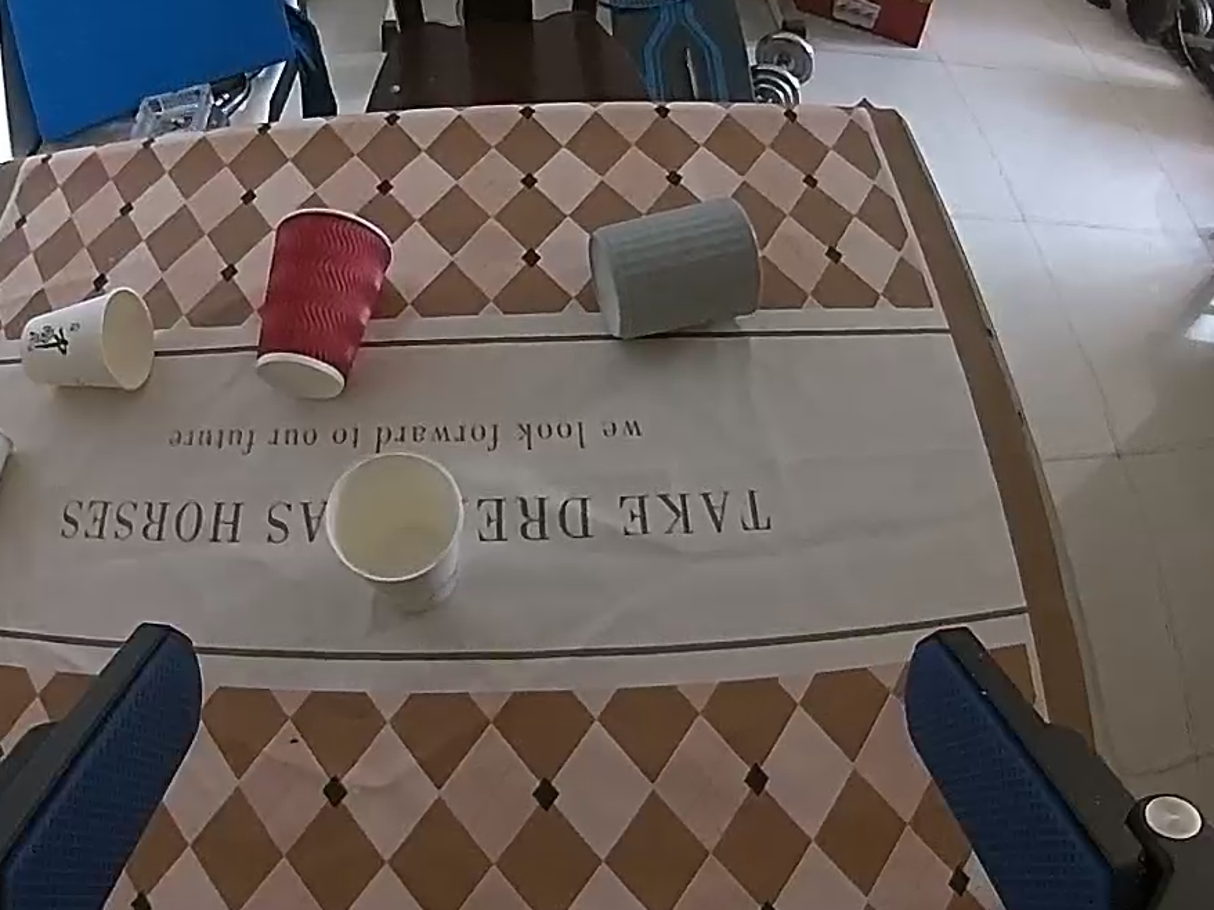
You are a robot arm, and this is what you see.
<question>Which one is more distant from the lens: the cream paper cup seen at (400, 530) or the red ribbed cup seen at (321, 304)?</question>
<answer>The red ribbed cup, I'd say.</answer>
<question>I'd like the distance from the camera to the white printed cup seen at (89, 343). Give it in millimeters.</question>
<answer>Looks like 535 millimeters.</answer>
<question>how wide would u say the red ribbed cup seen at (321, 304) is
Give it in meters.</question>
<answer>I'd estimate 0.076 meters.</answer>
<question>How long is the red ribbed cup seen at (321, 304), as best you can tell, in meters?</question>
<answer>I'd guess 0.127 meters.</answer>
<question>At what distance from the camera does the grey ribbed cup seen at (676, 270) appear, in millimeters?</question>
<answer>Roughly 552 millimeters.</answer>
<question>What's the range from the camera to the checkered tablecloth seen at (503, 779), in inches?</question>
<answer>Roughly 17.7 inches.</answer>
